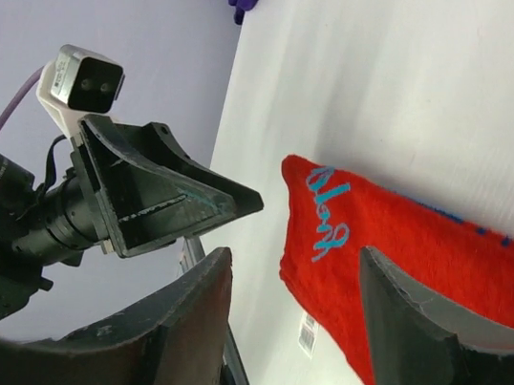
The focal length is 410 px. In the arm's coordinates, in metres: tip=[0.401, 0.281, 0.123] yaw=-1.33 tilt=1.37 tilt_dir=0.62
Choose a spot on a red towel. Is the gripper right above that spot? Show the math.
Red towel: pixel (513, 282)
Where the gripper would land: (493, 269)
Offset right in the picture ≈ 0.009 m
Offset up in the picture ≈ -0.007 m
Picture right, in the arm's axes = (cos(yaw), sin(yaw)) = (cos(-1.33), sin(-1.33)) = (0.238, -0.971)
Picture up, in the arm's axes = (-sin(yaw), cos(yaw)) = (0.971, 0.238)
Move = offset right × picture right + offset up × picture up = 0.009 × (0.238, -0.971) + (-0.007) × (0.971, 0.238) = (-0.005, -0.010) m
New position = tip + move = (0.401, 0.281) + (-0.005, -0.010) = (0.396, 0.271) m
Length of the move = √((-0.005)² + (-0.010)²) = 0.011 m
Lined up (within 0.02 m)? 0.011 < 0.02, so yes
